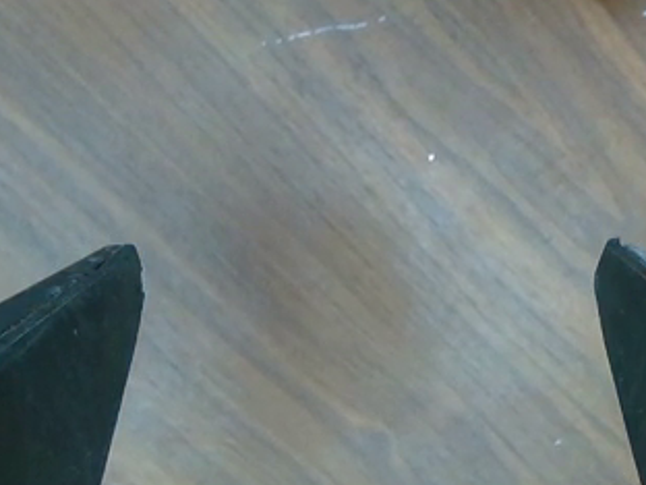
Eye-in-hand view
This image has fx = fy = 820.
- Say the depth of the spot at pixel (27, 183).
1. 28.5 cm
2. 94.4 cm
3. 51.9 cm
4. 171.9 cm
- 1
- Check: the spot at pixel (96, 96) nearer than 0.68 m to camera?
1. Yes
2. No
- 1
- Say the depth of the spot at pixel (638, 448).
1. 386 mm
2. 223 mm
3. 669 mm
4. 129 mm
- 4
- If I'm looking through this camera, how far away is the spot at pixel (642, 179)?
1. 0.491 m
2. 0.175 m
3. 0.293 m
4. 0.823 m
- 3
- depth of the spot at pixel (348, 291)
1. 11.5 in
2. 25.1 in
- 1
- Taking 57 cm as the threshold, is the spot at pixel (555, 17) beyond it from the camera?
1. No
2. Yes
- 1
